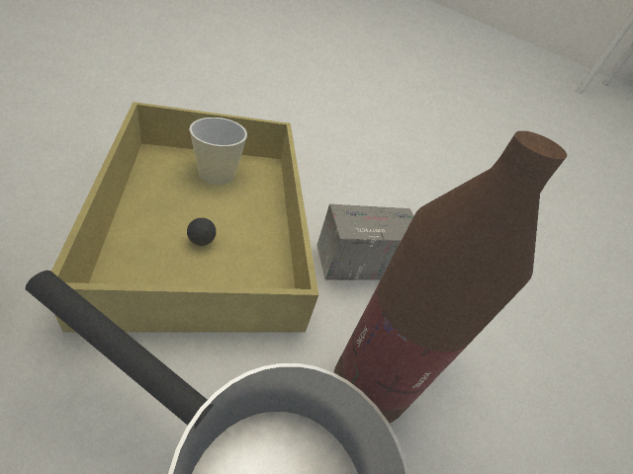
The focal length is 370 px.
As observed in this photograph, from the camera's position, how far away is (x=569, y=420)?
17.39 inches

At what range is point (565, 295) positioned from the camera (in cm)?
60.4

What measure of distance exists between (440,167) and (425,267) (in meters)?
0.640

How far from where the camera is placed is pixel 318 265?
53.5 centimetres

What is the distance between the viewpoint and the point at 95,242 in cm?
44.6

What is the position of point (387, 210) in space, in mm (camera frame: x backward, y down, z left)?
(-524, -37, -100)

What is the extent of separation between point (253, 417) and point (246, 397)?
0.049 m

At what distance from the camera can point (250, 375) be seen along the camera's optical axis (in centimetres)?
30.3

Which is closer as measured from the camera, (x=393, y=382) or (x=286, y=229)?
(x=393, y=382)

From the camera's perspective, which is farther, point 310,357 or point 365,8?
point 365,8

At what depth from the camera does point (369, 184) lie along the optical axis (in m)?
0.716

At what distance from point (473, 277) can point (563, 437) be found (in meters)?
0.337

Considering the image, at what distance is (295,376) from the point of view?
1.071 ft

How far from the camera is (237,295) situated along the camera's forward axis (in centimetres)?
38.2

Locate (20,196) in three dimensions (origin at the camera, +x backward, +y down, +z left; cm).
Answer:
(-50.8, -5.6, 40.6)

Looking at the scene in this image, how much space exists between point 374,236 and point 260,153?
32.0cm

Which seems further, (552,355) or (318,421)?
(552,355)
